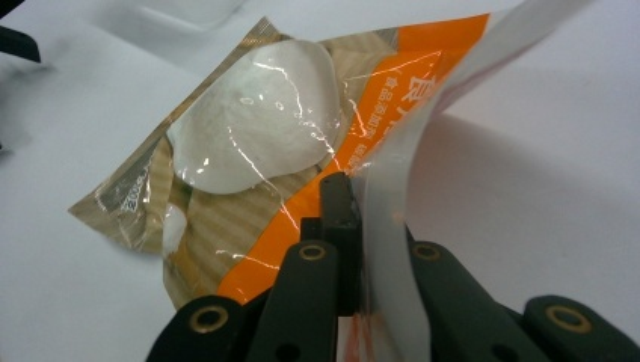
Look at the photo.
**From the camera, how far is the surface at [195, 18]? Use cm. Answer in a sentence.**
The distance from the camera to the surface at [195, 18] is 25.7cm.

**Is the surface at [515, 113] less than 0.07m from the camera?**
no

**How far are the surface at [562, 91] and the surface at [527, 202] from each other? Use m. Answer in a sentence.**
The surface at [562, 91] and the surface at [527, 202] are 0.057m apart.

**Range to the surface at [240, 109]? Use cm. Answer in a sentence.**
Along the camera's viewing axis, the surface at [240, 109] is 15.1cm out.

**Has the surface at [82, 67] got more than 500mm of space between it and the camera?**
no

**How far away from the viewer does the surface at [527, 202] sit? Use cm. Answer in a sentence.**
Measured from the camera, the surface at [527, 202] is 12.6cm away.

